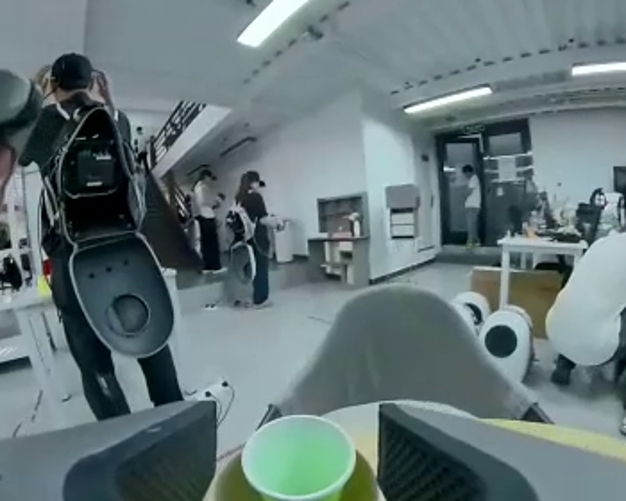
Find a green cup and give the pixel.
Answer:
[301, 464]

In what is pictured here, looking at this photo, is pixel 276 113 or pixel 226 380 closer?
pixel 226 380

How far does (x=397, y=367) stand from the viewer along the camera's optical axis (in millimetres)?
562

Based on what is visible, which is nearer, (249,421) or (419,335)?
(419,335)

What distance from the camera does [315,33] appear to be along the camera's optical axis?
197.1 cm

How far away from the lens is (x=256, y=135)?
5.194m

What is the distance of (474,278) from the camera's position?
2.038m

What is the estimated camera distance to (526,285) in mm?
1774

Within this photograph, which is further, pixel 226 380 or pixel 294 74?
pixel 294 74

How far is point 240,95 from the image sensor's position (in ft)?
11.459

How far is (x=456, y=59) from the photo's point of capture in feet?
9.611

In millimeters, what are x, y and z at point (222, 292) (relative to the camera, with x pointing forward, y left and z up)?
(3364, 1175, -541)

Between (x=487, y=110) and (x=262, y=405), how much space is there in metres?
5.425

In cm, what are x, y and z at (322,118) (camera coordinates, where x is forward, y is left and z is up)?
(410.8, -17.1, 208.6)

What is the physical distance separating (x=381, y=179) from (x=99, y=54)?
387.7 cm

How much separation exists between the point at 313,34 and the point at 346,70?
4.865 feet

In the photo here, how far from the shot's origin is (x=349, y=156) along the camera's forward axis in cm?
386.9

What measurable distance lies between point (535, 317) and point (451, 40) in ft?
9.803
